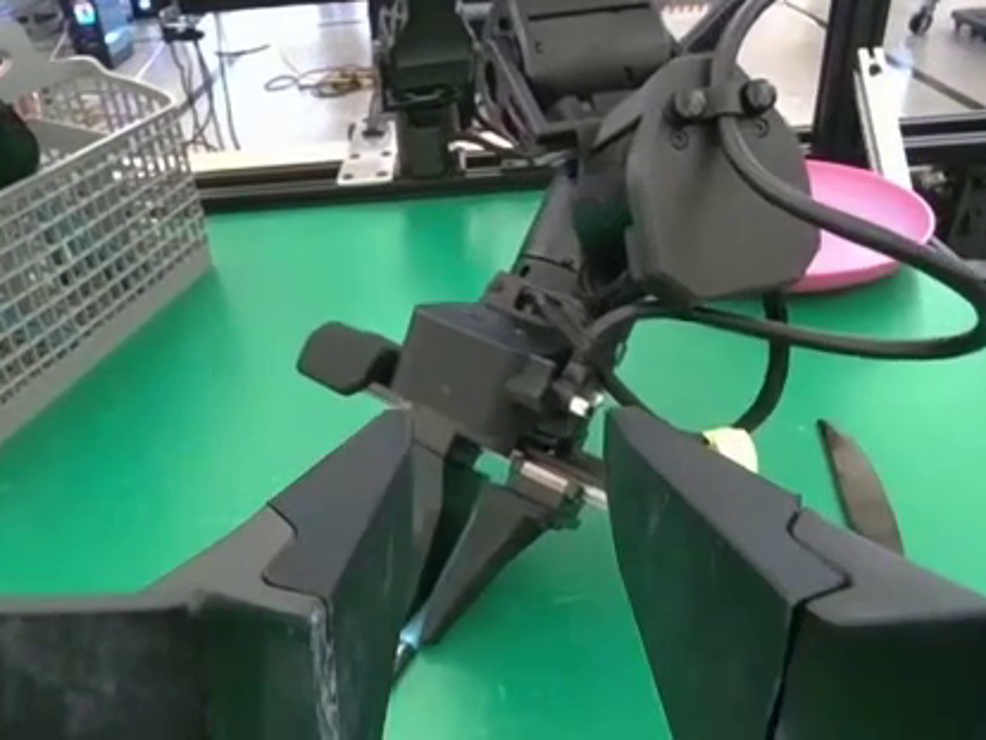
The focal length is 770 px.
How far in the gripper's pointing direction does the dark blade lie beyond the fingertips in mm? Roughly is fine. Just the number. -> 204
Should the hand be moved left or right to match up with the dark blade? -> right
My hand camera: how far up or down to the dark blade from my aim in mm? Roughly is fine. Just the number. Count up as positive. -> -136
